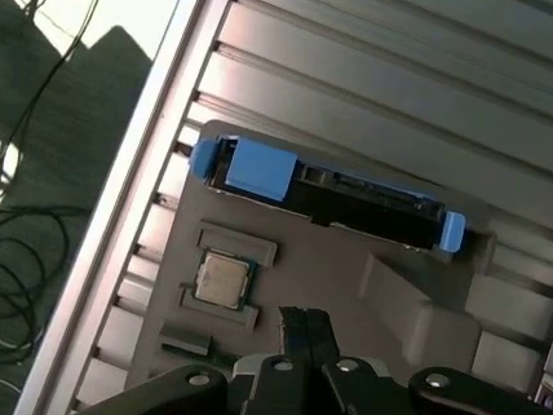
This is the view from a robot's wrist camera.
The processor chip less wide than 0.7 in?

No

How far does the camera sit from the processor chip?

13.8 in, roughly.

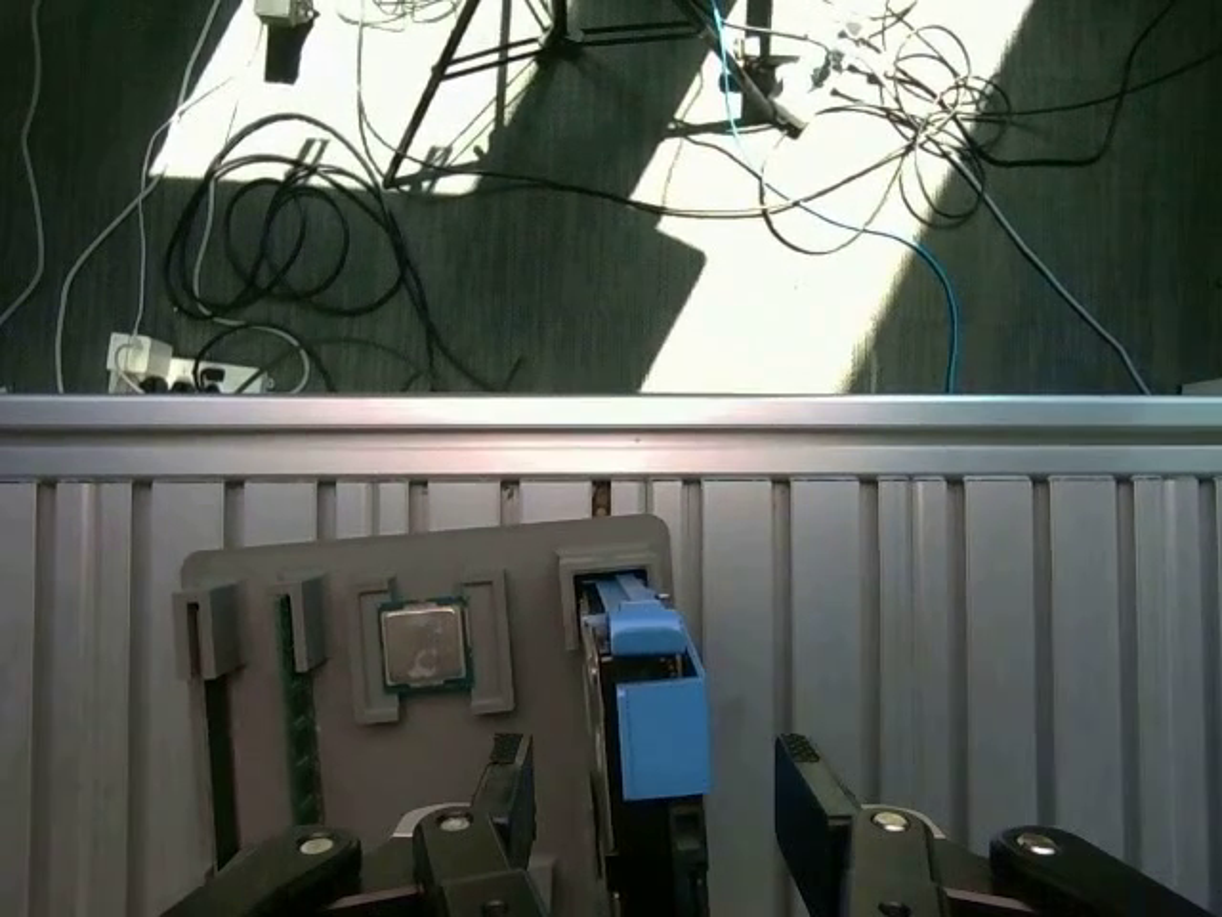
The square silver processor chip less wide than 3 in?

Yes

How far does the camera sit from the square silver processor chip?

12.1 in, roughly.

